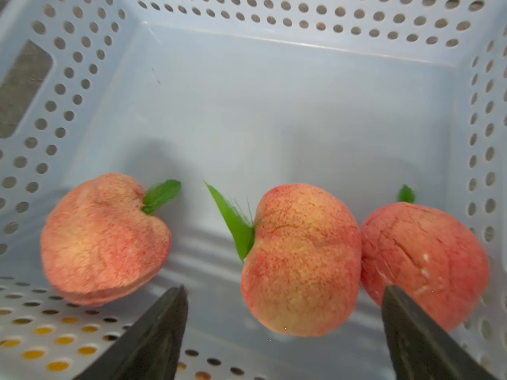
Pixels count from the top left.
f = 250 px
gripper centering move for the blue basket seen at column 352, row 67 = Right by 58 millimeters, up by 54 millimeters.
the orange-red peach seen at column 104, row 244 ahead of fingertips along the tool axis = 40 millimeters.
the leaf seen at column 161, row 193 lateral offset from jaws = Left by 92 millimeters.
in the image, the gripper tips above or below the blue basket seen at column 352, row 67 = Below.
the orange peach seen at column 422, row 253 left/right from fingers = Right by 65 millimeters.
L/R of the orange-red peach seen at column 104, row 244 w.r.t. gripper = Left.
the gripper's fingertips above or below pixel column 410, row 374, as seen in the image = Above.
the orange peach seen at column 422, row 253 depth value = 118 millimeters.
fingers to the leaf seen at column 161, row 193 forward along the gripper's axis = 90 millimeters.
